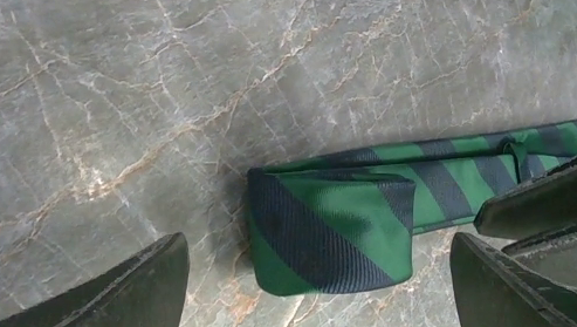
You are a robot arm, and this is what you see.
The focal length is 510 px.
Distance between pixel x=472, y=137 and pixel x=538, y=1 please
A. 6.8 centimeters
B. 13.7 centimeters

B

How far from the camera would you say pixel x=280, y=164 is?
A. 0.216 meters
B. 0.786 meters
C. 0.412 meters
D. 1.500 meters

A

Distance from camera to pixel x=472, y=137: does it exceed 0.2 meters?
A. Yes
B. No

A

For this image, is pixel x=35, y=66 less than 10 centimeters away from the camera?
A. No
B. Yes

A

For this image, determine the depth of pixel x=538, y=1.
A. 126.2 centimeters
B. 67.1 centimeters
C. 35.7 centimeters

C

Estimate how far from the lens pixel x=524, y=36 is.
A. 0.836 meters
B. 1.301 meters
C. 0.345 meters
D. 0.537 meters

C

